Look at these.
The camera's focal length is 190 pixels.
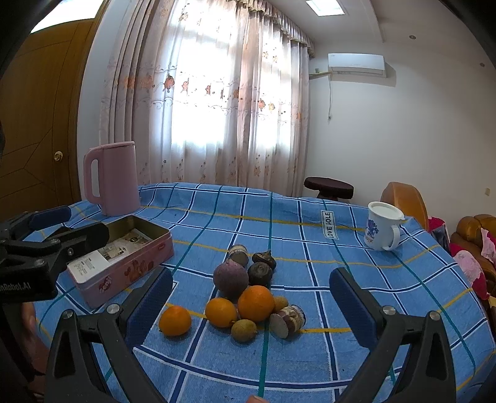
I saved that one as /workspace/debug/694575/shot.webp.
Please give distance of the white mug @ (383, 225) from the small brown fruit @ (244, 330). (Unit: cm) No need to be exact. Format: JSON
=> {"result_cm": 37}
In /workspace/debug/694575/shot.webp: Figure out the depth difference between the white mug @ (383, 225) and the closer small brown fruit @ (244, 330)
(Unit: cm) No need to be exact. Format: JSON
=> {"result_cm": 18}
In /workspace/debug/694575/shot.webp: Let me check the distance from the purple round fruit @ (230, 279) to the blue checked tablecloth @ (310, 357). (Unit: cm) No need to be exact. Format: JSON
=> {"result_cm": 14}
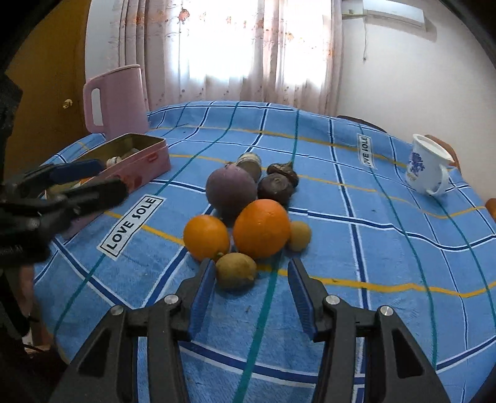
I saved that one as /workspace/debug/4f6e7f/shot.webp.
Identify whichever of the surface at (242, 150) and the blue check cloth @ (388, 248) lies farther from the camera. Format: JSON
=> {"result": "surface at (242, 150)"}
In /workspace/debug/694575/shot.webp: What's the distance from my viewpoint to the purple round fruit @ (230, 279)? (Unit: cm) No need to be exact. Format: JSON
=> {"result_cm": 24}
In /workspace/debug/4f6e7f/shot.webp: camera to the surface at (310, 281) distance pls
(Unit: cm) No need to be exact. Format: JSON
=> {"result_cm": 9}
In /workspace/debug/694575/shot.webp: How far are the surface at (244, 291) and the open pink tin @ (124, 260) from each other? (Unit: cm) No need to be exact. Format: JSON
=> {"result_cm": 18}
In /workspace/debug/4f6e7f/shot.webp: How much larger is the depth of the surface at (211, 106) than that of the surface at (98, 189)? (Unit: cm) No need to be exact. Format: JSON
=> {"result_cm": 35}
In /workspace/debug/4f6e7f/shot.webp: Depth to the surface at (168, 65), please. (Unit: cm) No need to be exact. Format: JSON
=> {"result_cm": 79}
